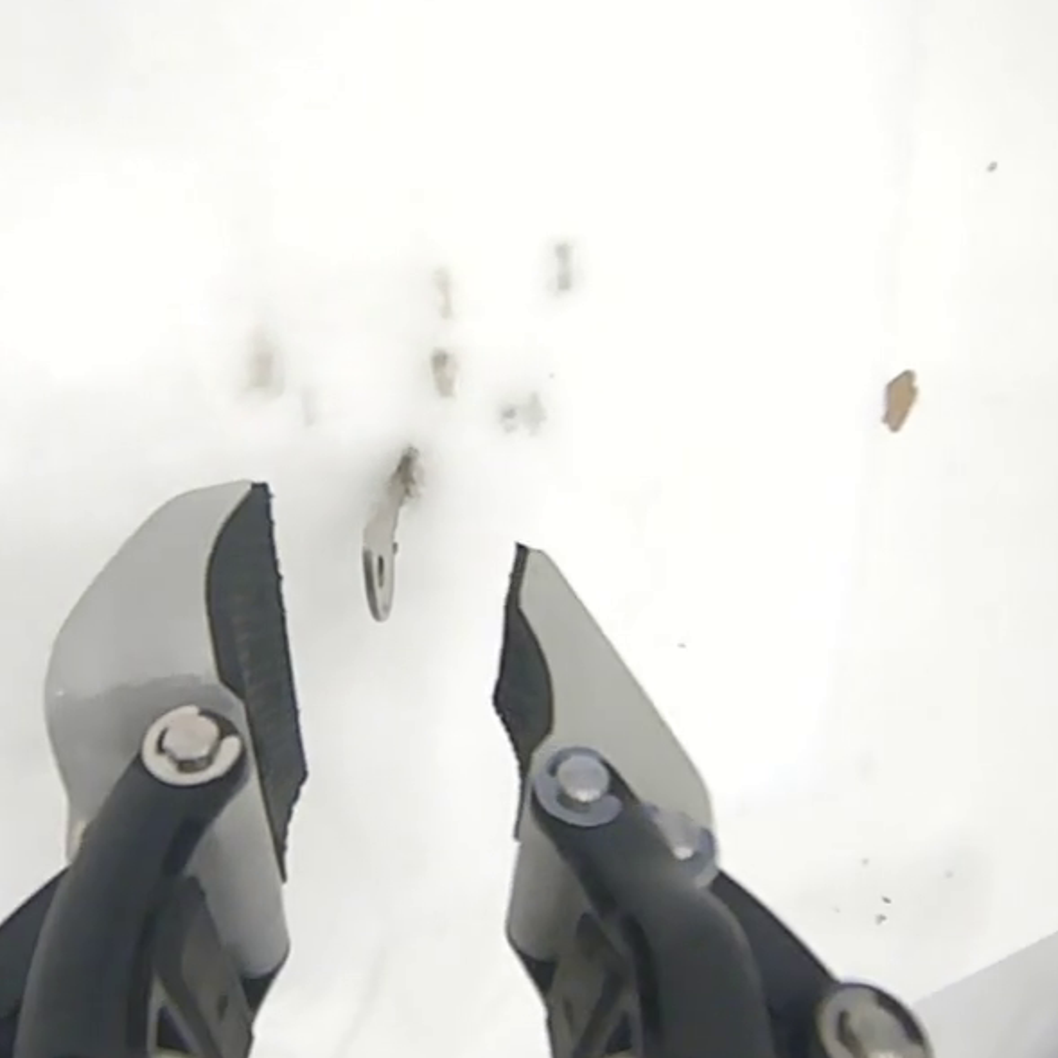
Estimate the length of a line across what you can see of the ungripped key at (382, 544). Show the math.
Physical size ≈ 3.1 cm
Opposite edges: (369, 611), (402, 449)
Size in pixels = √((402 - 369)² + (611 - 449)²) = 165 px
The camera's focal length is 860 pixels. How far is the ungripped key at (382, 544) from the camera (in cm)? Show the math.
Depth = focal length · physical size / size in pixels = 860 · 3.1 / 165 = 16.2 cm
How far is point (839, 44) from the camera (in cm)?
15.7
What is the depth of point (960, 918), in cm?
30.6
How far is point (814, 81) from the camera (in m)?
0.158
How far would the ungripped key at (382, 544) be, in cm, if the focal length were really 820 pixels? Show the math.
Depth = focal length · physical size / size in pixels = 820 · 3.1 / 165 = 15.4 cm
